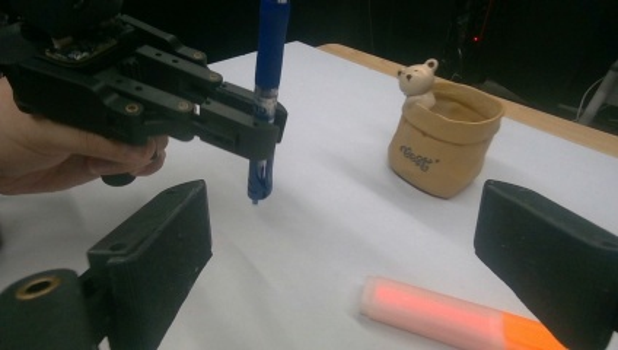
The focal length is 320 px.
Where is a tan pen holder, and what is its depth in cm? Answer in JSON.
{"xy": [439, 146], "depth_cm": 25.1}
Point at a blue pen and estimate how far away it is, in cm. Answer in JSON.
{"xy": [268, 43], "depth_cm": 13.5}
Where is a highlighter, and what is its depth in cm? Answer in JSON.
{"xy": [467, 324], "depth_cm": 17.8}
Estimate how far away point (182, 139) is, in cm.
16.4
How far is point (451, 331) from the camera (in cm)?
17.8
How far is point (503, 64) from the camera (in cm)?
173.7
